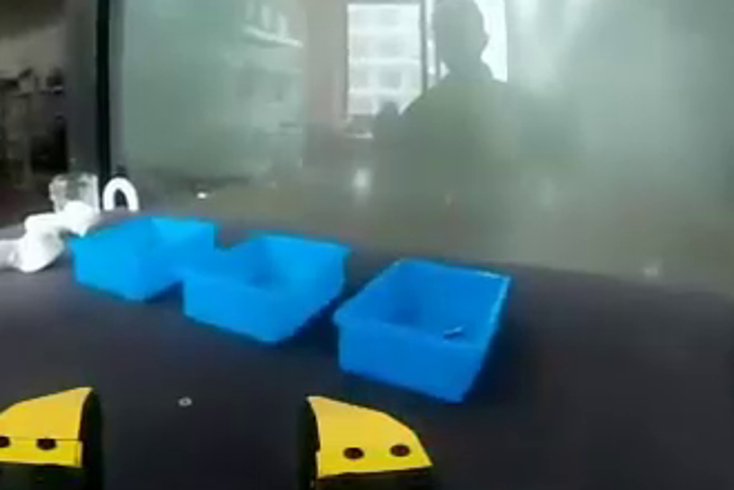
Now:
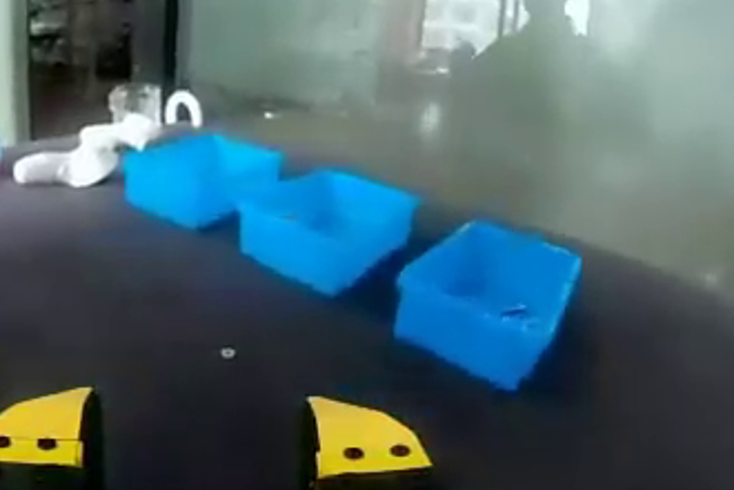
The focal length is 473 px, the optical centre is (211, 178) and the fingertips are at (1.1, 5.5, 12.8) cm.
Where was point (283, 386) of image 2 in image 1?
[240, 424]
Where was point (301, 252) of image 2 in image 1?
[243, 308]
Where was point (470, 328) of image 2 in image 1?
[411, 353]
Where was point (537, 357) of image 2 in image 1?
[477, 370]
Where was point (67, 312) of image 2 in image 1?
[31, 380]
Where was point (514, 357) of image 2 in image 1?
[456, 373]
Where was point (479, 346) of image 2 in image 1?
[421, 367]
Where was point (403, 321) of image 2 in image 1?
[346, 354]
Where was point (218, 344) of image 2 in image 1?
[175, 395]
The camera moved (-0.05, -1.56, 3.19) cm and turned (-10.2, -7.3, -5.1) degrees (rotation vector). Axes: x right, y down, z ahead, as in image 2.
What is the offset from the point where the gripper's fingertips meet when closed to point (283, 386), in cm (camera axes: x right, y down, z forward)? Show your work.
Same point in image 1: (240, 424)
Lens distortion: too large to triangulate
Estimated depth ≈ 27.1 cm
Right of the camera ≈ 4.5 cm
Down from the camera ≈ 12.9 cm
Offset = (right, down, depth) - fingertips = (4.5, 12.9, 27.1) - (1.1, 5.5, 12.8) = (3.4, 7.4, 14.3) cm
Would the fingertips close on that exact spot? no
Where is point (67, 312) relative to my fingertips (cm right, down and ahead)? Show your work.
Same point in image 1: (31, 380)
Lens distortion: too large to triangulate
Estimated depth ≈ 33.4 cm
Right of the camera ≈ -10.8 cm
Down from the camera ≈ 10.1 cm
Offset = (right, down, depth) - fingertips = (-10.8, 10.1, 33.4) - (1.1, 5.5, 12.8) = (-11.9, 4.6, 20.6) cm
Would the fingertips close on that exact spot? no
